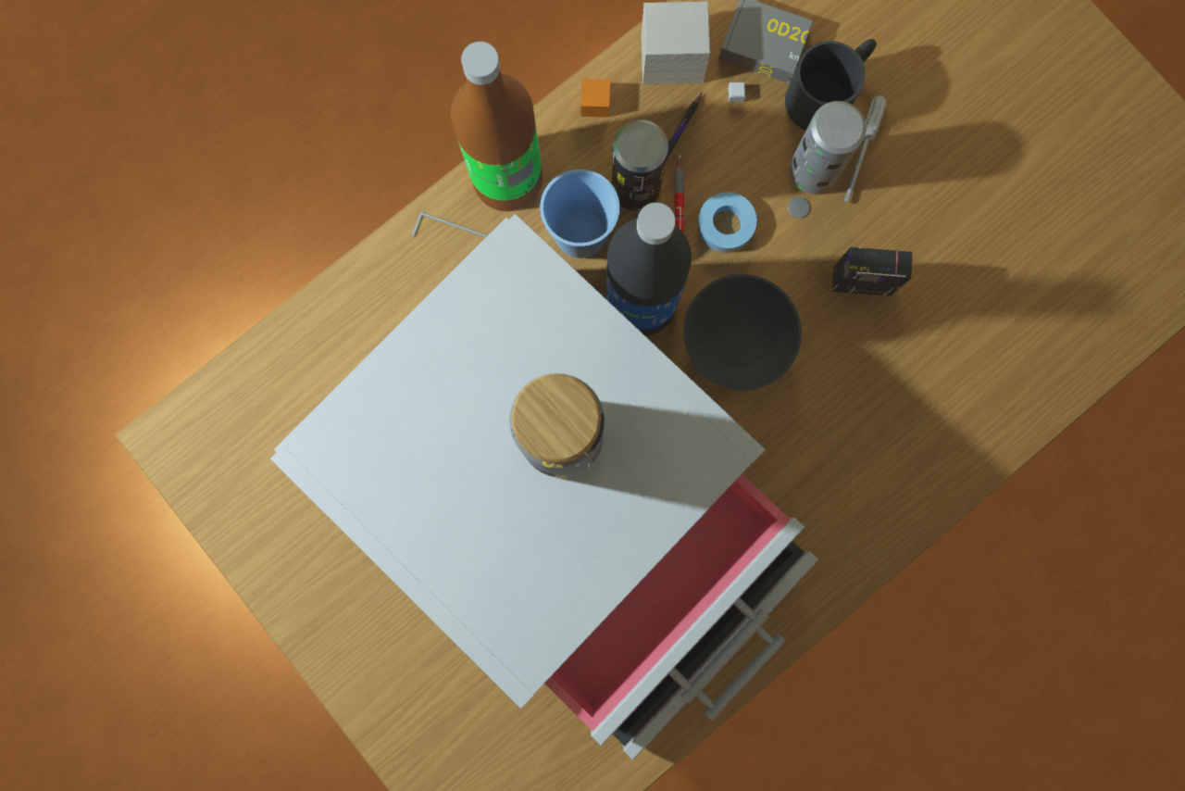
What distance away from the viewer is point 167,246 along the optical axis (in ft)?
6.600

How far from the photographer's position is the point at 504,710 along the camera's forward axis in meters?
1.161

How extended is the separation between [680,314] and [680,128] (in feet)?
0.665

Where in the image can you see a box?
(766, 40)

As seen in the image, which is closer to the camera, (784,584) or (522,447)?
(522,447)

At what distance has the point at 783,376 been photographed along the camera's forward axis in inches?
47.47

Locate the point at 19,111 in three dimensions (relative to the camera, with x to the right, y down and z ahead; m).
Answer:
(-1.022, -0.506, 2.045)

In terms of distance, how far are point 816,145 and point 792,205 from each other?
12.4 centimetres

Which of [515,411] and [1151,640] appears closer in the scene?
[515,411]

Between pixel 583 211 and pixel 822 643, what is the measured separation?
100.5 centimetres

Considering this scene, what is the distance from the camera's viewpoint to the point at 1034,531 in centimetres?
194.3

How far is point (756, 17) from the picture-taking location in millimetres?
1230

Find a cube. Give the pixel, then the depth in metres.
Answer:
(595, 97), 1.215 metres

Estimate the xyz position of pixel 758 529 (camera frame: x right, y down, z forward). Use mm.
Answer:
(155, 125, 1069)

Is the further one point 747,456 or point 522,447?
point 747,456

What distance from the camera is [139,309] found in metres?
1.997

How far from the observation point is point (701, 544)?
106.7 centimetres

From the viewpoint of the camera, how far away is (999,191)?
123.2 centimetres

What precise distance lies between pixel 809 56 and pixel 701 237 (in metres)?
0.217
